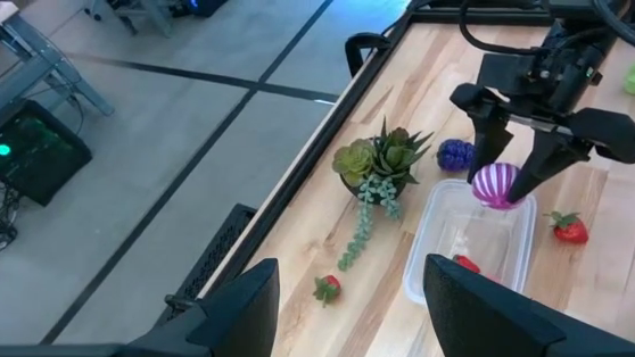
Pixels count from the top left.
Question: If this photo were flipped left-to-right, would the succulent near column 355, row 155 appear to the right or left of the red strawberry near column 570, row 231?
Answer: Right.

Question: If the red strawberry near column 570, row 231 is handed over to where the succulent sits, which way does it travel in the image, left or right?
Answer: Left.

Question: If pixels are streamed from the bottom row upward, does the succulent arrive after the red strawberry near column 570, row 231?
Answer: Yes.

Question: If the pink ball were pushed directly away from the centre of the photo, which way would it move in the image, right or left?
Answer: Right.

Question: After a horizontal flip (left swapped with right), which half of the image would the pink ball be in, right or left?
Answer: Left.

